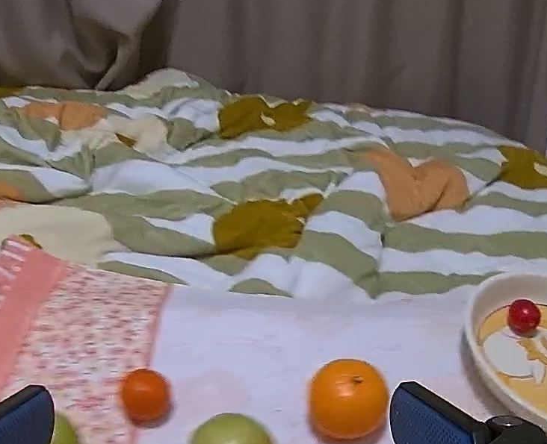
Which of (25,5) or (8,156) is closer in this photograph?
(8,156)

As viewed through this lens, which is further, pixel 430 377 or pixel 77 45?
pixel 77 45

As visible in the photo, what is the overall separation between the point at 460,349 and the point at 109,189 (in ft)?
2.38

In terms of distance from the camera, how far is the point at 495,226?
0.99 metres

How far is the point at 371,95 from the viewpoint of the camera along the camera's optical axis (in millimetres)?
1559

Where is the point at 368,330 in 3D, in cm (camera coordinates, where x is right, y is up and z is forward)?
(8.3, -9.4, 47.4)

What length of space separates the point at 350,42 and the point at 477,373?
1203 mm

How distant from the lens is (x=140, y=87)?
1.36m

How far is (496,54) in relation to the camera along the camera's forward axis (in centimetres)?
149.0

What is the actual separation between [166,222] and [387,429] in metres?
0.60

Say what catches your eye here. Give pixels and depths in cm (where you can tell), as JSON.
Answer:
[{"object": "small tangerine", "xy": [146, 395], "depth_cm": 36.4}, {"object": "plate", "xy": [484, 342]}, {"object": "rumpled green-striped floral quilt", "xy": [148, 163], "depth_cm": 101.8}]

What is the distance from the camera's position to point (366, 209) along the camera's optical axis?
927 mm

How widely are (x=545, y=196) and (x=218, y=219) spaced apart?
2.277 ft

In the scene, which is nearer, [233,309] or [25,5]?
[233,309]

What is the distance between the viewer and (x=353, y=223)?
2.905 ft

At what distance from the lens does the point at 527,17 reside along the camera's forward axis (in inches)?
55.20

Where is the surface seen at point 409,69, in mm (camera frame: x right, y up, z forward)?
(391, 439, 1526)

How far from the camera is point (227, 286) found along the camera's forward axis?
2.571 feet
